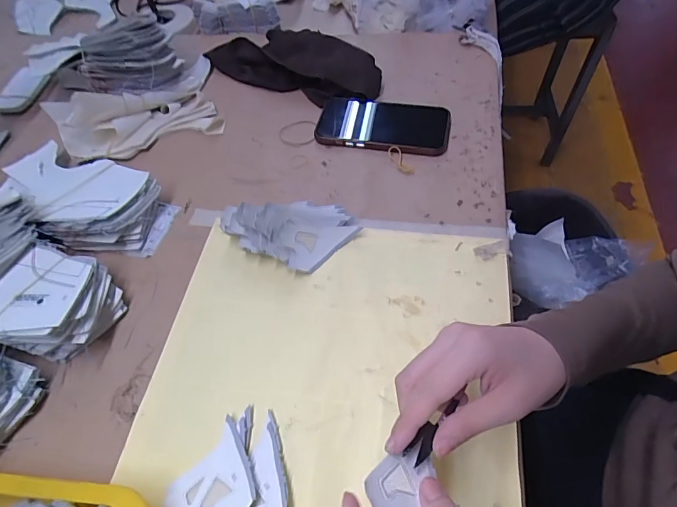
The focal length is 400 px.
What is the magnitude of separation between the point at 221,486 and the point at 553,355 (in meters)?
0.258

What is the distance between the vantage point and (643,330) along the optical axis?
0.316m

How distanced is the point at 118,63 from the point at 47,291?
33.4cm

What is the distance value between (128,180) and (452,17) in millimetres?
548

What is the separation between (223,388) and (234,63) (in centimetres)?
47.6

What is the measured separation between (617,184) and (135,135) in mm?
1504

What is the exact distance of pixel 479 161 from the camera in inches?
18.76

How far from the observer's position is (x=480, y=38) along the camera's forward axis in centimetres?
58.8

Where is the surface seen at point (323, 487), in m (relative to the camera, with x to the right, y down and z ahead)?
(-0.011, 0.181, 0.304)

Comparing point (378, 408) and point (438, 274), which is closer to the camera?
point (378, 408)

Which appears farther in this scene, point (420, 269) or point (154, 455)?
point (420, 269)

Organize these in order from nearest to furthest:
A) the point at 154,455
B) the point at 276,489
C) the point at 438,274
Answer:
the point at 276,489 → the point at 154,455 → the point at 438,274

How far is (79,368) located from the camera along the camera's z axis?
0.374 meters

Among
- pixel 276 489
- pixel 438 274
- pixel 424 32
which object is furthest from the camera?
pixel 424 32

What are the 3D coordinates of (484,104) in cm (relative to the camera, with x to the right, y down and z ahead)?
(18.9, -19.1, 52.5)

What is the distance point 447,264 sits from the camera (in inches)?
15.85

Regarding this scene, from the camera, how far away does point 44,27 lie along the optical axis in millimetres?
786

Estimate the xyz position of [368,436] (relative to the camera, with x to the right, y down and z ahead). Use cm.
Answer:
(2.5, 15.0, 32.3)

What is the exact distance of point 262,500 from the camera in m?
0.294

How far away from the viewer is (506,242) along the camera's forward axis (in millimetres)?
408

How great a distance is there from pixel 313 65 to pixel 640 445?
55.5cm

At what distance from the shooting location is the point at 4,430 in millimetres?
337

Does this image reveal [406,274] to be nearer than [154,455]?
No
